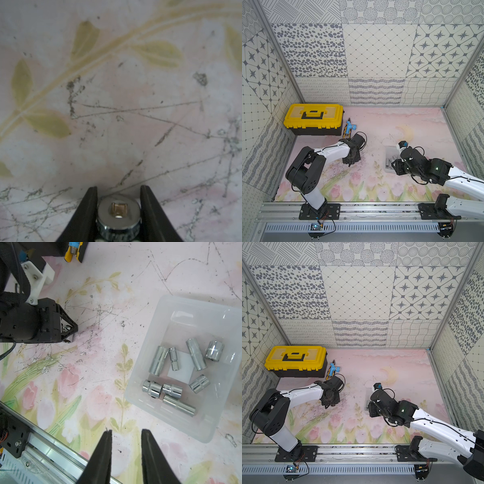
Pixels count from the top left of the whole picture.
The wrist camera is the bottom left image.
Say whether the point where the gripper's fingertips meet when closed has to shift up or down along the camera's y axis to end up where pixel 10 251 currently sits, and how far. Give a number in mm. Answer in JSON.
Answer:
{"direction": "up", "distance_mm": 156}

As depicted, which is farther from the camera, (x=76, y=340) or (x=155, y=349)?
(x=76, y=340)

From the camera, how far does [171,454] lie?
0.221m

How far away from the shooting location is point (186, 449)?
0.701 feet

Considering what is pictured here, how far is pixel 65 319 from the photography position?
276mm

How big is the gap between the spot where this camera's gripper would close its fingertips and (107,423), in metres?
0.187

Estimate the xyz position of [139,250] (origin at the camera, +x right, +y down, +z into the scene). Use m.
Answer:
(0.040, -0.227, 0.286)

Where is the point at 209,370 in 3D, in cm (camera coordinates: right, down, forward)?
(14.1, 1.1, 21.3)

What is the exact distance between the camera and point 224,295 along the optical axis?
0.707 ft

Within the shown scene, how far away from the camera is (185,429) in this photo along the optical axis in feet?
0.708

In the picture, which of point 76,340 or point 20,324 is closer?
point 20,324

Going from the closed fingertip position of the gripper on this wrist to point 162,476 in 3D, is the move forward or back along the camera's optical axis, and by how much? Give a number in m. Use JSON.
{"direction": "back", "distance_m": 0.037}

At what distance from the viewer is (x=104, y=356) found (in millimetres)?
290

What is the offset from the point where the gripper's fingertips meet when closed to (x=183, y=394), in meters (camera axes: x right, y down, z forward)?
(0.100, 0.000, 0.127)

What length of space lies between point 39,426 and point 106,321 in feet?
0.933

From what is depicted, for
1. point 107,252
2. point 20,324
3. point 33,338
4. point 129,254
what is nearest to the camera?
point 20,324

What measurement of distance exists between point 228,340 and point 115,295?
22.8cm

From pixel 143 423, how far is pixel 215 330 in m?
0.191

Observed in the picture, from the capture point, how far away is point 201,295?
9.03 inches

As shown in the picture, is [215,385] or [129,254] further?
[129,254]

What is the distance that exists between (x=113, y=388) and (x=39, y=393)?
0.210 m

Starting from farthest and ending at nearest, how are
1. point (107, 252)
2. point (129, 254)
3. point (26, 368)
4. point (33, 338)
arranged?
point (26, 368) → point (107, 252) → point (129, 254) → point (33, 338)

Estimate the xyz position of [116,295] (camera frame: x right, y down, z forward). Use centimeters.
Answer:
(-0.8, -13.7, 29.5)

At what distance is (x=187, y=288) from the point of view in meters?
0.240

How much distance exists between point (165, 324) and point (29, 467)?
16.64 inches

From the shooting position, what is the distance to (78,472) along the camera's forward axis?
0.280 m

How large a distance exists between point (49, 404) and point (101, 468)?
0.317 meters
